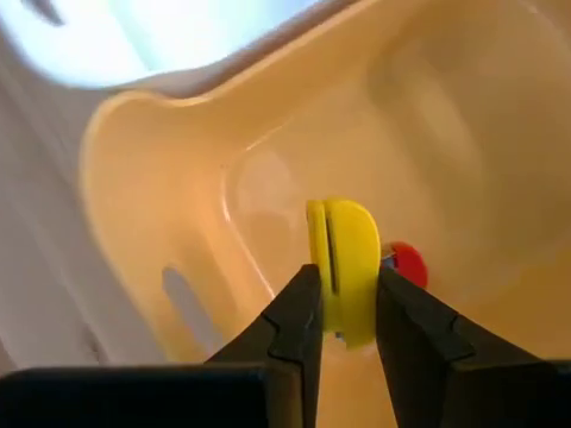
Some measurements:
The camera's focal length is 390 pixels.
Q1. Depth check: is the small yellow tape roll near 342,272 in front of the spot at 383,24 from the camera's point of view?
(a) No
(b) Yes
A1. (b) Yes

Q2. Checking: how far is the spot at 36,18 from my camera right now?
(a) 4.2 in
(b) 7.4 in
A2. (b) 7.4 in

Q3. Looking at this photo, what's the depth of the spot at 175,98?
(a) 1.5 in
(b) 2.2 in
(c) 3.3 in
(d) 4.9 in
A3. (d) 4.9 in

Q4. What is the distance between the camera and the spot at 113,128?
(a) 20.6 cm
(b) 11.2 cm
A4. (b) 11.2 cm

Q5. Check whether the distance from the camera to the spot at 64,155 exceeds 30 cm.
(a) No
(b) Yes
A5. (a) No

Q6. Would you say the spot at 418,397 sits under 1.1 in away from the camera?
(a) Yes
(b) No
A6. (b) No

